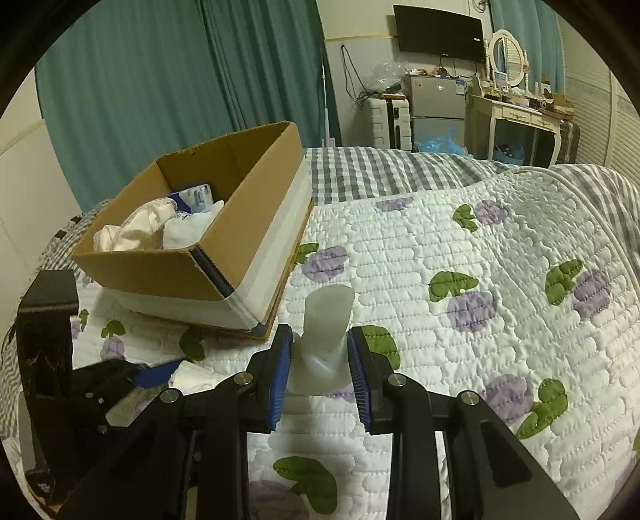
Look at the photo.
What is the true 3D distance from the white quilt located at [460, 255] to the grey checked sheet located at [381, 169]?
19.3 cm

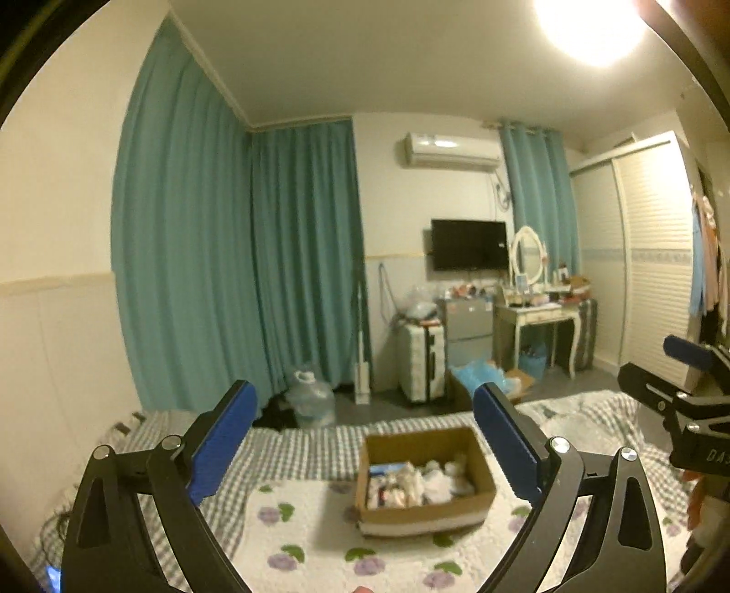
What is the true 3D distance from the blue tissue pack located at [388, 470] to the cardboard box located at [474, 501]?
19.1 cm

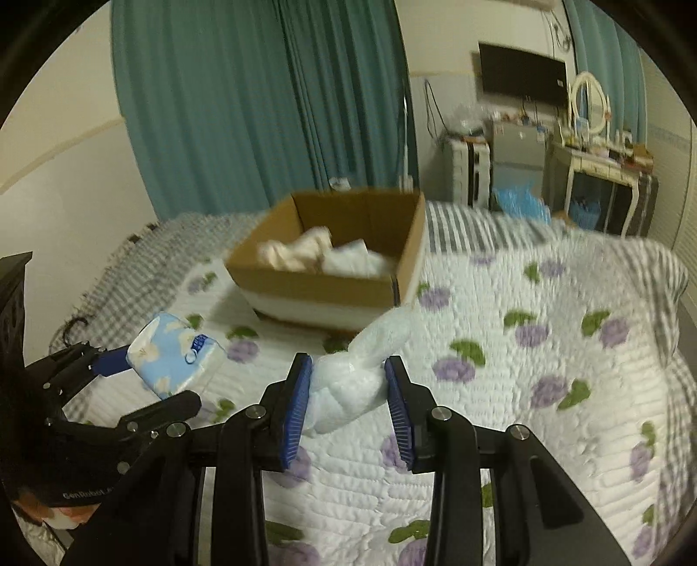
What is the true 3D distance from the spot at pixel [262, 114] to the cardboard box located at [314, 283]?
171.3 cm

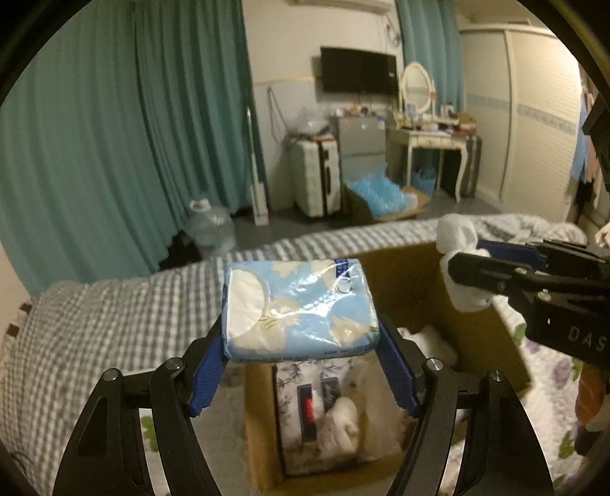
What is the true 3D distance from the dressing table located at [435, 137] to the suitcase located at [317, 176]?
110.8 cm

